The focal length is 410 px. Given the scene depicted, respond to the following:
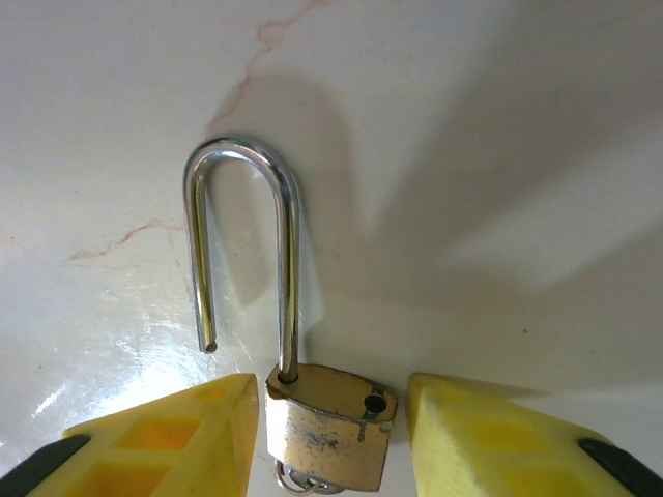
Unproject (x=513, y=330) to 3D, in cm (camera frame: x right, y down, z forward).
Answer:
(3.5, 1.6, 7.7)

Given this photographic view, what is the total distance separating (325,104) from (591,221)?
1.80 inches

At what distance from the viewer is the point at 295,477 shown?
0.103m

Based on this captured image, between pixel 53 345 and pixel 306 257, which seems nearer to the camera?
pixel 306 257

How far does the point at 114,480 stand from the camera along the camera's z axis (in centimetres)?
6.1

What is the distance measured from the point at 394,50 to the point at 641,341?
2.54 inches

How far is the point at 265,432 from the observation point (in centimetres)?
11.8

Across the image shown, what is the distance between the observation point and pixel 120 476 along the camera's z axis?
6.1cm

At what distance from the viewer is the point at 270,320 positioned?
96mm

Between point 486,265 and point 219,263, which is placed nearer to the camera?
point 486,265

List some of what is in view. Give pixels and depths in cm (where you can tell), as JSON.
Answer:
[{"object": "thin silver ring", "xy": [295, 483]}, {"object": "padlock", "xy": [329, 427], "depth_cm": 8.4}]

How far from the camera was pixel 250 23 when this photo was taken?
0.209 ft

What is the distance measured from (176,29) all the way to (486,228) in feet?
0.204

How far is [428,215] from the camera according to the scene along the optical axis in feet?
0.232

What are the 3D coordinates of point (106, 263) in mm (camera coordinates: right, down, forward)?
(-58, 4, 105)

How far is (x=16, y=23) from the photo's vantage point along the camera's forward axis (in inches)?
3.03

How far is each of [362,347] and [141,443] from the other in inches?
1.84
